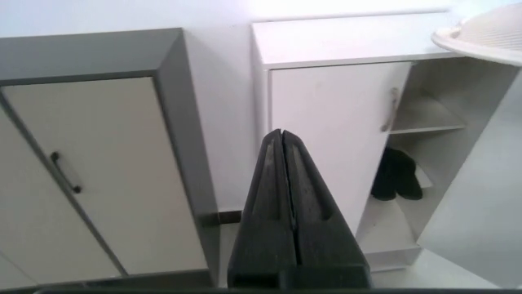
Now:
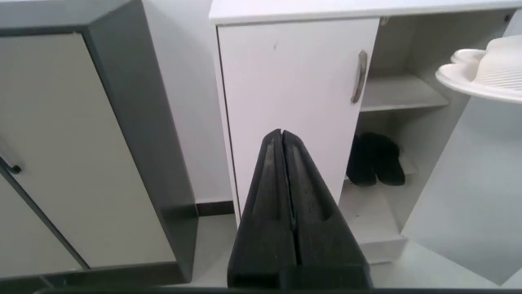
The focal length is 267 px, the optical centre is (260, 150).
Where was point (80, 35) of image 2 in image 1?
[149, 78]
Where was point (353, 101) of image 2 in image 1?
[382, 130]
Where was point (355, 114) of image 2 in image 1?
[382, 140]
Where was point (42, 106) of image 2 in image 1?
[108, 136]
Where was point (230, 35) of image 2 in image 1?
[281, 76]
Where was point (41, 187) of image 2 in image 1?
[96, 204]
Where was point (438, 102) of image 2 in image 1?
[456, 125]
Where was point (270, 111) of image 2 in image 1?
[308, 138]
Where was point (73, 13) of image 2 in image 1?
[134, 51]
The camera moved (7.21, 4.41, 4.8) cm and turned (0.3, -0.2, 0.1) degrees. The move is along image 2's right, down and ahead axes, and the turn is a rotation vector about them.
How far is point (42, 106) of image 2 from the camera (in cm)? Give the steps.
Match in image 1: (108, 136)
Lens distortion: small
Without the rotation = (108, 136) rotated by (-0.3, 0.2, -0.1) degrees = (109, 138)
Disparity in x = 109 - 42 = 67 px
Pixels from centre = 109 - 260 = -151 px
Depth = (focal length × move right - pixels from centre × move ahead) / disparity = (267 × 7.21 - (-151) × 4.8) / 67 = (1925.07 - (-724.8)) / 67 = 2649.87 / 67 = 39.6 cm
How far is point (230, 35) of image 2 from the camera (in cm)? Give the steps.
Match in image 1: (281, 76)
Lens distortion: small
Without the rotation = (281, 76) rotated by (-0.3, 0.2, -0.1) degrees = (282, 77)
Disparity in x = 282 - 230 = 52 px
Pixels from centre = 282 - 260 = 22 px
Depth = (focal length × move right - pixels from centre × move ahead) / disparity = (267 × 7.21 - 22 × 4.8) / 52 = (1925.07 - 105.6) / 52 = 1819.47 / 52 = 35.0 cm
